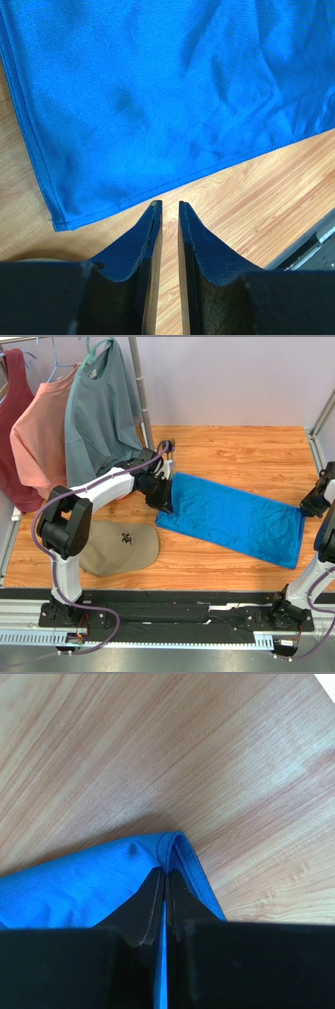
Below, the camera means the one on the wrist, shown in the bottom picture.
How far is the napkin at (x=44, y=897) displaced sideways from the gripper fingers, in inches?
I'd say 2.9 inches to the left.

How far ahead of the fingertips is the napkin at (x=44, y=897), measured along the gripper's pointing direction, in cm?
Approximately 0.9 centimeters.

